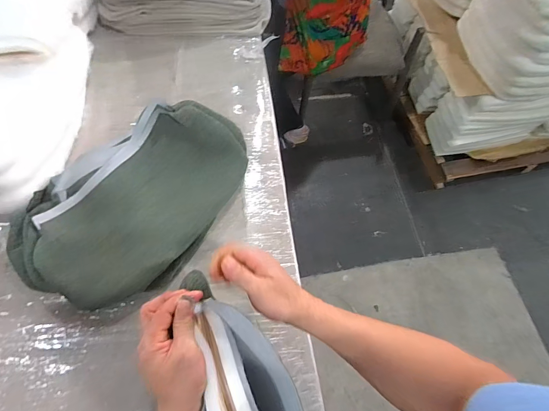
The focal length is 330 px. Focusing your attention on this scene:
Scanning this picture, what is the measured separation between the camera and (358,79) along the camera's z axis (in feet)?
5.888

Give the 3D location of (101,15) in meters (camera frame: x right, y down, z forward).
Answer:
(-0.490, -0.542, 0.905)

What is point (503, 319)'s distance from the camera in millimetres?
1367

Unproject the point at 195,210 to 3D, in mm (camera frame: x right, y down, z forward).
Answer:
(-165, 10, 692)

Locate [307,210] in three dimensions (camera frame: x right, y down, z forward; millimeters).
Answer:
(148, 17, 1474)

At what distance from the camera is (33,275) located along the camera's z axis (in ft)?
1.985

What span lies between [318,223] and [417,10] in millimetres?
1088

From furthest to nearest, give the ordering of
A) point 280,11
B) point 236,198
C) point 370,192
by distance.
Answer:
1. point 370,192
2. point 280,11
3. point 236,198

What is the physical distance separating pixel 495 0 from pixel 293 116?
85.8 centimetres

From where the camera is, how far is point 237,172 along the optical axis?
0.727 meters

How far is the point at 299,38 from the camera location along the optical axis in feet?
4.056

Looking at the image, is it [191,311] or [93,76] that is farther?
[93,76]

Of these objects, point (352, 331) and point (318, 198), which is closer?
point (352, 331)

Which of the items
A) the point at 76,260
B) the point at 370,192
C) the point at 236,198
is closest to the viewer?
the point at 76,260

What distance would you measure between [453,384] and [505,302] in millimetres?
1277

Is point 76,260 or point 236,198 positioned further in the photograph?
point 236,198

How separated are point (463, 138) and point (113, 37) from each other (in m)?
1.412

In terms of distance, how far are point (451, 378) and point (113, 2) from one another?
3.477 feet

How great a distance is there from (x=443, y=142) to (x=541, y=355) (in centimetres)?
91.2

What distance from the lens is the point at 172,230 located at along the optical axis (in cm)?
67.1

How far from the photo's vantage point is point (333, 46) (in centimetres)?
125.0

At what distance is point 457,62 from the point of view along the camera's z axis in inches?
53.34

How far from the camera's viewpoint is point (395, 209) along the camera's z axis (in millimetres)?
1501
